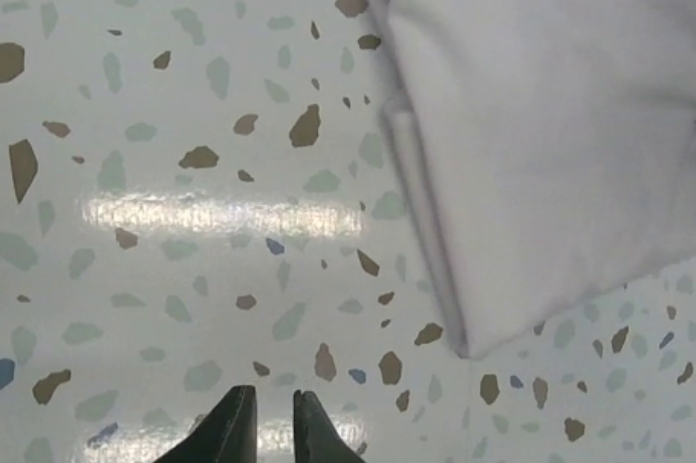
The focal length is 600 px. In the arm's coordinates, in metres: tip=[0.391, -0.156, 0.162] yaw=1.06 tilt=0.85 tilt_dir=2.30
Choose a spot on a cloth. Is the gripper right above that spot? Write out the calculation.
Cloth: at (563, 54)
Spot straight below the gripper: (177, 334)
Gap right in the image ≈ 0.214 m
Gap up in the image ≈ 0.154 m
Image right, in the arm's axes = (cos(yaw), sin(yaw)) = (cos(1.06), sin(1.06)) = (0.489, 0.872)
Image up, in the arm's axes = (-sin(yaw), cos(yaw)) = (-0.872, 0.489)
Move = gap right × image right + gap up × image up = 0.214 × (0.489, 0.872) + 0.154 × (-0.872, 0.489) = (-0.030, 0.262) m
Goal = tip + move = (0.391, -0.156) + (-0.030, 0.262) = (0.361, 0.106) m
Distance to move = √((-0.030)² + 0.262²) = 0.264 m
Lined up (within 0.02 m)? 0.264 ≥ 0.02, so no
